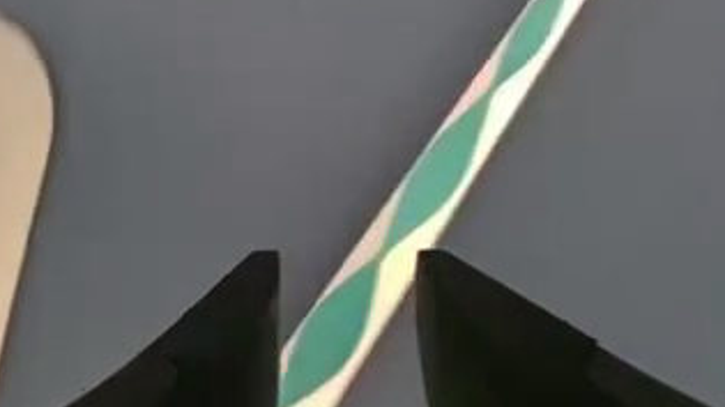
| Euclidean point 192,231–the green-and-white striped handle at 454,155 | 53 mm. |
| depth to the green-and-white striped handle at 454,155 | 138 mm. |
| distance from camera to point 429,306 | 100 mm. |
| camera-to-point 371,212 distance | 142 mm. |
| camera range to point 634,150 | 136 mm. |
